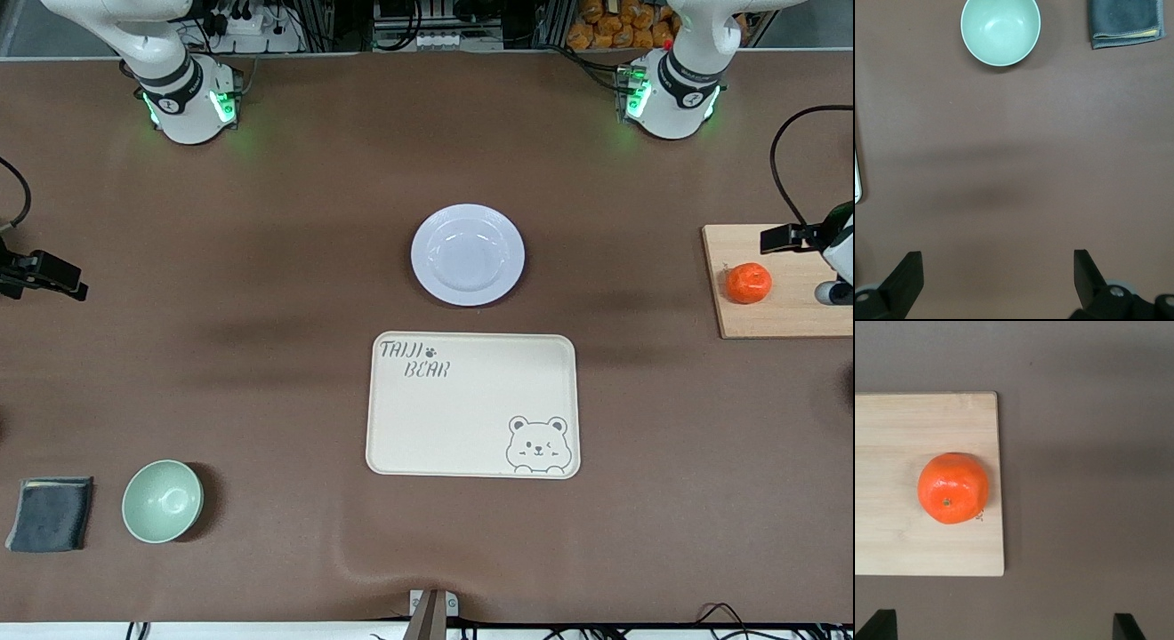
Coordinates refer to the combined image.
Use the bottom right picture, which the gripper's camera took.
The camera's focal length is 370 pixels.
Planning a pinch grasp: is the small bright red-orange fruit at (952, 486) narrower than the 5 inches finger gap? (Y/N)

Y

